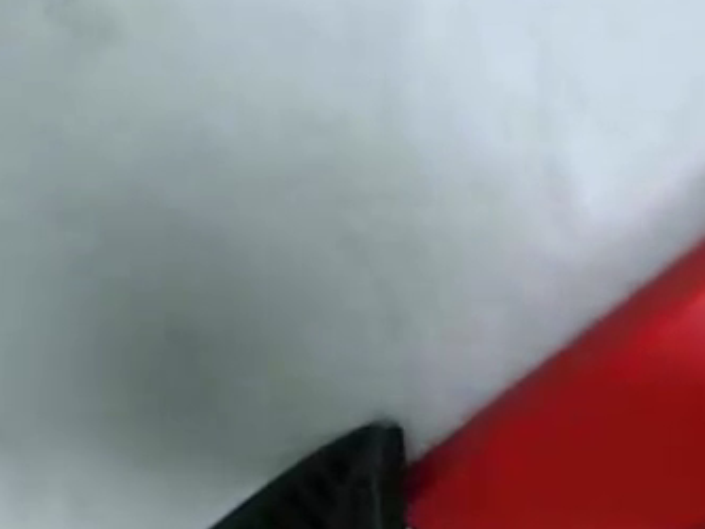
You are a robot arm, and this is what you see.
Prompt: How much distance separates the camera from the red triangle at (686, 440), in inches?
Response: 4.5 in

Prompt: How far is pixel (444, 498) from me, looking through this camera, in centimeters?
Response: 11.9 cm

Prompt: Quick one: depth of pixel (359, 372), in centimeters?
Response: 12.2 cm

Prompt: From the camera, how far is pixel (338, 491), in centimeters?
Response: 10.6 cm

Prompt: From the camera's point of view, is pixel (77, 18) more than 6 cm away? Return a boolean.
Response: True

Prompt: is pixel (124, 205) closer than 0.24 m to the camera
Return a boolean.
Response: True

